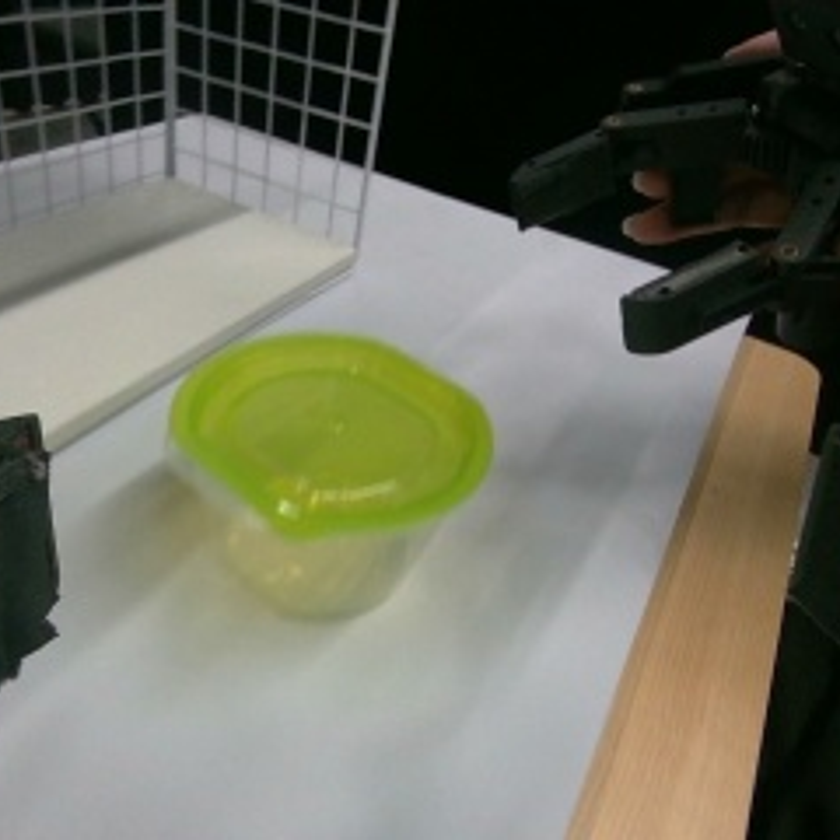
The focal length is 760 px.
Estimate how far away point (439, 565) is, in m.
0.292
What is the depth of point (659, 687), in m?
0.283
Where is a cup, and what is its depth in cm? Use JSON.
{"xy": [320, 540], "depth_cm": 21.2}
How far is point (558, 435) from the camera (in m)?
0.374
